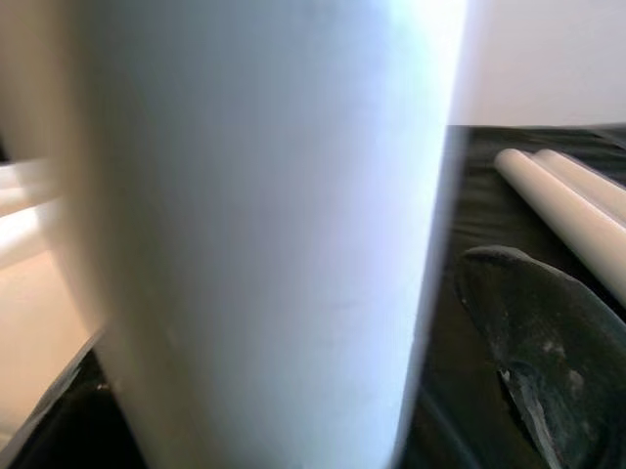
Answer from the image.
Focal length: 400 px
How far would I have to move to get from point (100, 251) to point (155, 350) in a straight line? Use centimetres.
Measured in 3D, the distance from point (100, 251) to point (155, 350) is 2.2 cm.
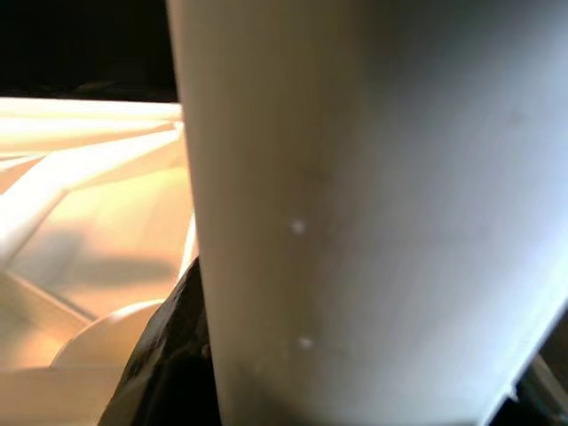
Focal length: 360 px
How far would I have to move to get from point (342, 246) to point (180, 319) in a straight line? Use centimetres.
Measured in 3D, the distance from point (342, 246) to point (180, 319) is 3.3 cm.
